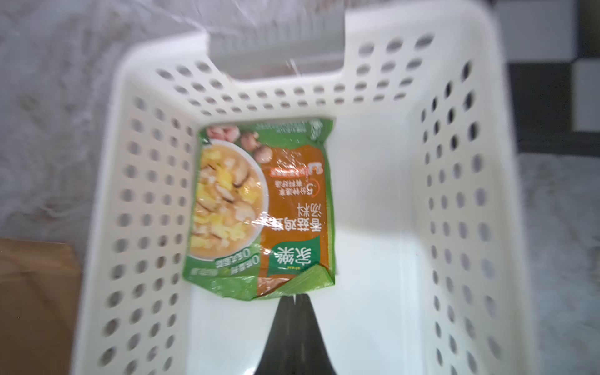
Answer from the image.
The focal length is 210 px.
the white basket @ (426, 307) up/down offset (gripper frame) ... 0.050 m down
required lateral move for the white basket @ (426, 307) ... Right
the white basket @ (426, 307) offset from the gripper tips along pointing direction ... 0.035 m
